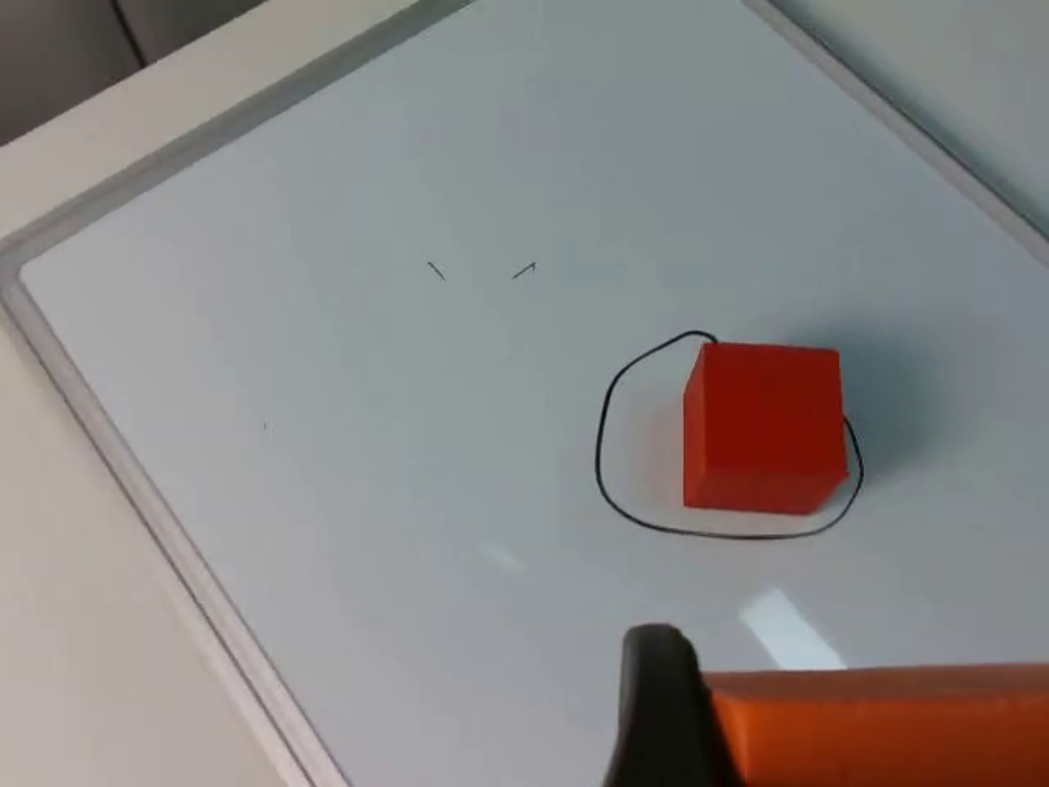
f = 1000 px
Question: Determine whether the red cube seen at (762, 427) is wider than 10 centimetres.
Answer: No

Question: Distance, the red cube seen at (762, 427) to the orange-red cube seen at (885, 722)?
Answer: 27.3 centimetres

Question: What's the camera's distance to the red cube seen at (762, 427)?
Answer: 35.6 centimetres

